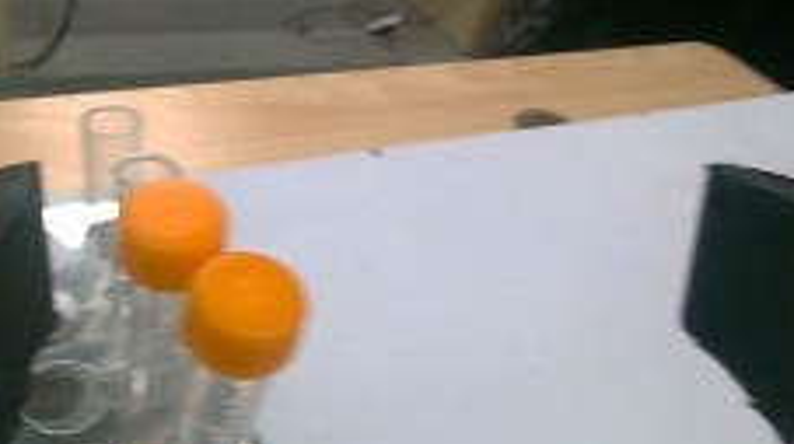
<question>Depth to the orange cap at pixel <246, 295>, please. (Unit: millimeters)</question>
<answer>115 mm</answer>
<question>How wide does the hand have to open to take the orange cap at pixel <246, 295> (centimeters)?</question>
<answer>1.7 cm</answer>
